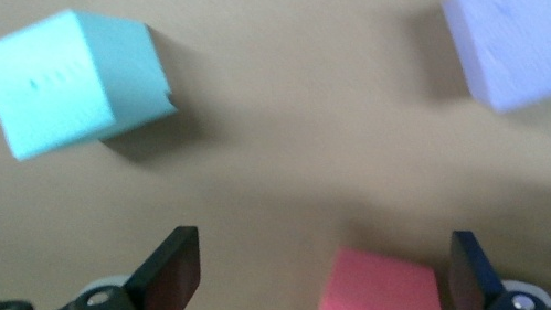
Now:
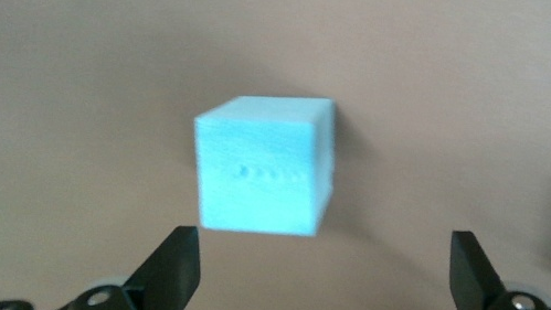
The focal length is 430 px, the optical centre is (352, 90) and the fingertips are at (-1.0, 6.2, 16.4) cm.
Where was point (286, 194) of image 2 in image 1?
[77, 90]
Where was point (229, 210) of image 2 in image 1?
[30, 129]
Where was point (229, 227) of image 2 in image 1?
[36, 149]
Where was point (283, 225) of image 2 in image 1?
[81, 123]
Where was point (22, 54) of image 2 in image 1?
out of view
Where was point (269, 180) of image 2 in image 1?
[57, 83]
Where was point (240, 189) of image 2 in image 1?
[35, 104]
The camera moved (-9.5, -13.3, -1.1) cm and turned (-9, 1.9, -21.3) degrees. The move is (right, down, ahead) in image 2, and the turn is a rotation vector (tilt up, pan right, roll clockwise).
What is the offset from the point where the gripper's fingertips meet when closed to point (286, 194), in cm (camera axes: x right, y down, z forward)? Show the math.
Match in image 1: (77, 90)
Lens distortion: small
With the camera's turn undone = (77, 90) rotated by (9, -1.9, 21.3) degrees = (80, -86)
Disparity in y = -86 - 194 = -280 px
Pixels from centre = -86 - 90 = -176 px
Depth = (focal length * move down - pixels from centre * move ahead) / disparity = (430 * (-13.3) - (-176) * (-1.1)) / (-280) = (-5719 - 193.6) / (-280) = -5912.6 / (-280) = 21.1 cm
Right of the camera = (x - centre x) * depth / focal length = (286 - 352) * 21.1 / 430 = -3.2 cm
Down from the camera = (y - centre y) * depth / focal length = (194 - 90) * 21.1 / 430 = 5.1 cm
From the fingertips = (right, down, depth) - fingertips = (-3.2, 5.1, 21.1) - (-1.0, 6.2, 16.4) = (-2.2, -1.1, 4.7) cm
Between the fingers? no
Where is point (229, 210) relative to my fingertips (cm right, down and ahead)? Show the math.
Match in image 1: (30, 129)
Lens distortion: small
With the camera's turn undone = (30, 129) rotated by (9, -1.9, 21.3) degrees = (22, -65)
Disparity in y = -65 - 210 = -275 px
Pixels from centre = -65 - 90 = -155 px
Depth = (focal length * move down - pixels from centre * move ahead) / disparity = (430 * (-13.3) - (-155) * (-1.1)) / (-275) = (-5719 - 170.5) / (-275) = -5889.5 / (-275) = 21.4 cm
Right of the camera = (x - centre x) * depth / focal length = (229 - 352) * 21.4 / 430 = -6.1 cm
Down from the camera = (y - centre y) * depth / focal length = (210 - 90) * 21.4 / 430 = 6.0 cm
From the fingertips = (right, down, depth) - fingertips = (-6.1, 6.0, 21.4) - (-1.0, 6.2, 16.4) = (-5.1, -0.2, 5.0) cm
Between the fingers? no
